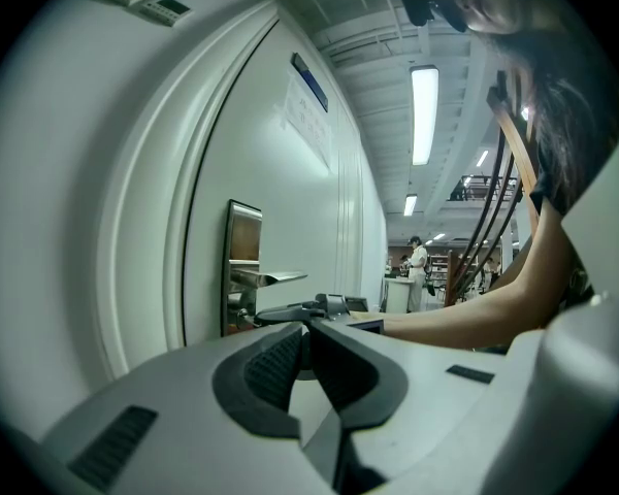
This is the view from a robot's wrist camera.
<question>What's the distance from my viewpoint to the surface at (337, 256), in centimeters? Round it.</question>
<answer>68 centimeters.</answer>
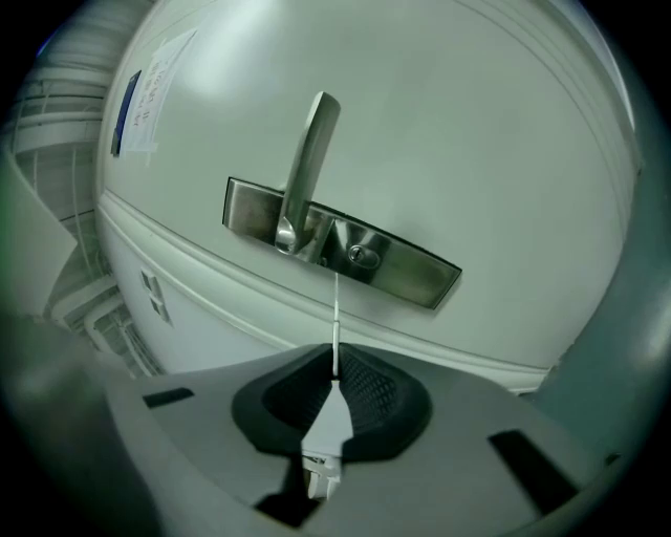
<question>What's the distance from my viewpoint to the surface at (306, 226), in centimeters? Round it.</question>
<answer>18 centimeters.</answer>
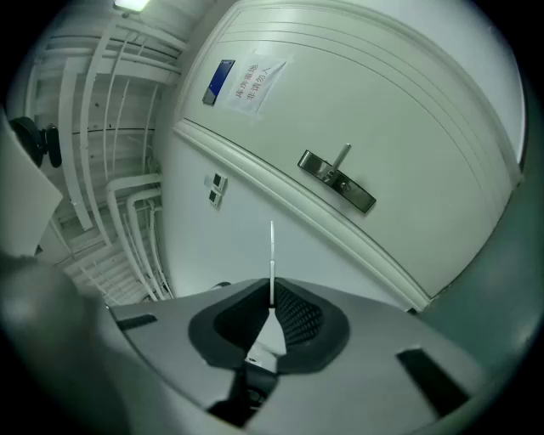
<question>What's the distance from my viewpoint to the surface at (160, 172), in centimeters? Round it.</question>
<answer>100 centimeters.</answer>
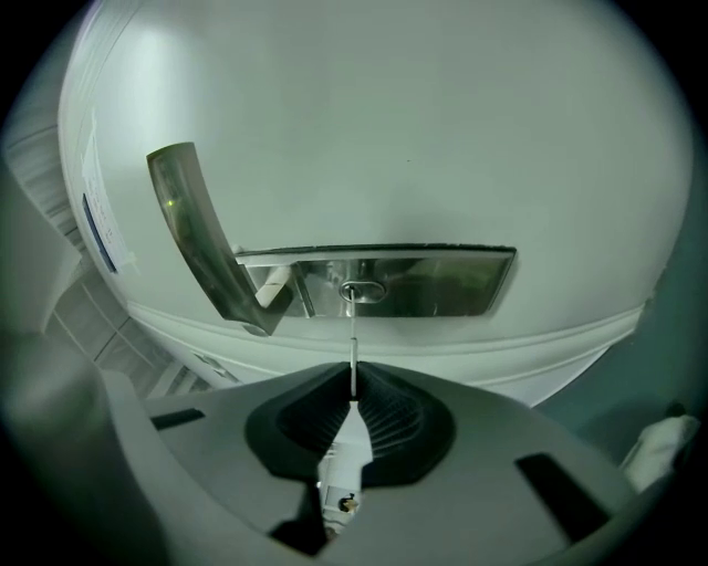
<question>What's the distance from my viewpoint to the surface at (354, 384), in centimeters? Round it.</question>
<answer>10 centimeters.</answer>
